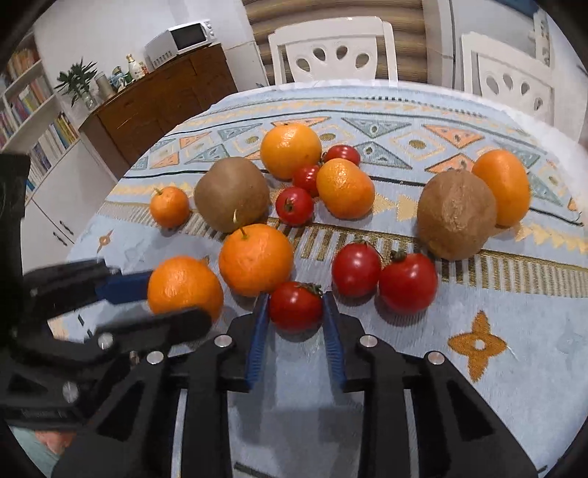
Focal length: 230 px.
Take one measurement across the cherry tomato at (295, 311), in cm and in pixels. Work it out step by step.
Actual span: about 2.7 cm
Opposite edges: (295, 281), (295, 332)
Apparent span = 332 - 281 = 51 px
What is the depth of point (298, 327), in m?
0.112
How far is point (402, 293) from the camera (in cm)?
10.0
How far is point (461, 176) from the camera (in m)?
0.107
